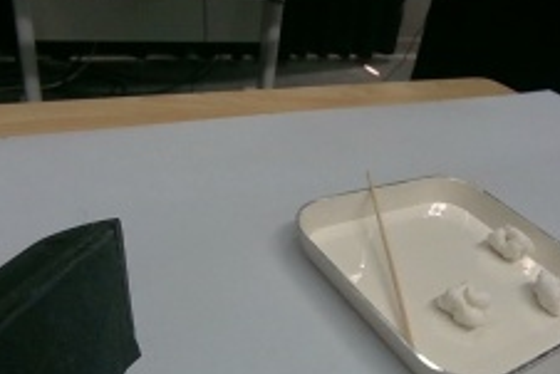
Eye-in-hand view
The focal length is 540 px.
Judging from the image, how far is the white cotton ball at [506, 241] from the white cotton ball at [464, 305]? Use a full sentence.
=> A straight line from the white cotton ball at [506, 241] to the white cotton ball at [464, 305] would be 8.0 cm long.
